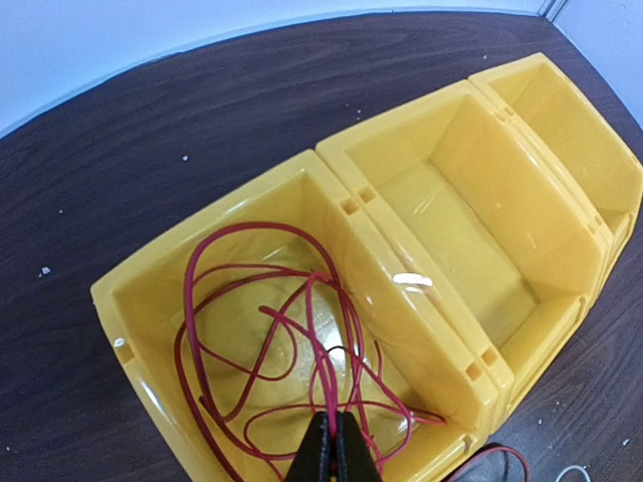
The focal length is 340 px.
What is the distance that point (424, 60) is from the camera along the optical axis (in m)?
0.301

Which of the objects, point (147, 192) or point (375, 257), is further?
point (147, 192)

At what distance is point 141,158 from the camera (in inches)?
8.96

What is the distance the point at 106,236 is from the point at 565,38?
0.680 meters

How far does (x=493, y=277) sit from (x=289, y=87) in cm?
22.4

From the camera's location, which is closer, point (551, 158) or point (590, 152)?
point (551, 158)

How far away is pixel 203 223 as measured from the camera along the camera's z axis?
13.4cm

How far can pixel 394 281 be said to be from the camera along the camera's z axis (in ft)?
0.445

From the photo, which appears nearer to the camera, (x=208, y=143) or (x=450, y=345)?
(x=450, y=345)

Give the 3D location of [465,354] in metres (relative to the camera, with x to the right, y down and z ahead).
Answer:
(0.056, 0.043, 0.128)

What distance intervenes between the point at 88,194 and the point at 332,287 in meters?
0.198

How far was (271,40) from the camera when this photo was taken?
0.287 metres

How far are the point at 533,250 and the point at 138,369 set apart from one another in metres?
0.240

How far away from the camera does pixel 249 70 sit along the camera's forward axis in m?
0.269

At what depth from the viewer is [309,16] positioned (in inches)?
12.23

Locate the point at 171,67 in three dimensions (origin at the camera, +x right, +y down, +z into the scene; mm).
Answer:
(-150, -173, 263)

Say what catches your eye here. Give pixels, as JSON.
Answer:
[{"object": "loose red cable", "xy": [317, 346]}]

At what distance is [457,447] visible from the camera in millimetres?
145
